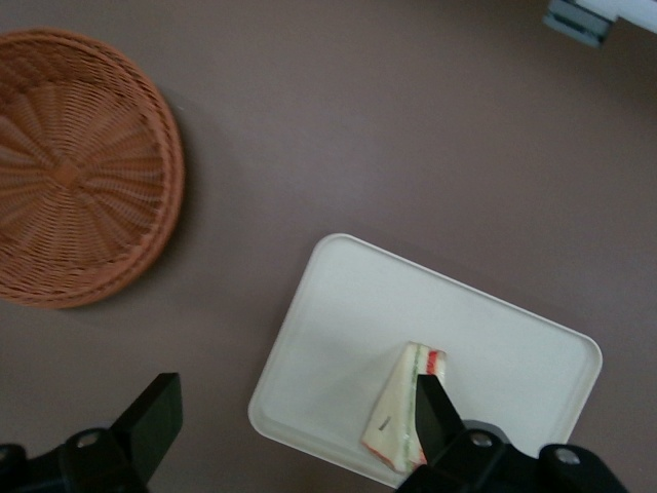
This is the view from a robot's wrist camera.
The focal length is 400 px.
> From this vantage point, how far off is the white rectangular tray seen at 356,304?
48.3 centimeters.
